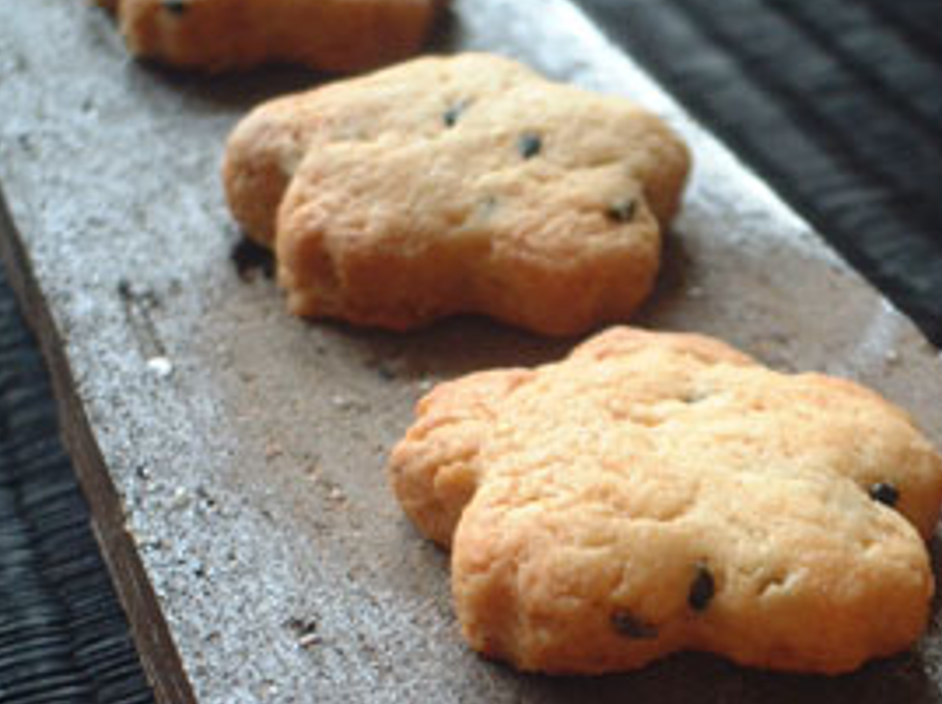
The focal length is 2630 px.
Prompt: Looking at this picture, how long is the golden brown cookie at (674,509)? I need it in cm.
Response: 4.5

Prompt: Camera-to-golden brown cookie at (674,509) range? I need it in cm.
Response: 22.0

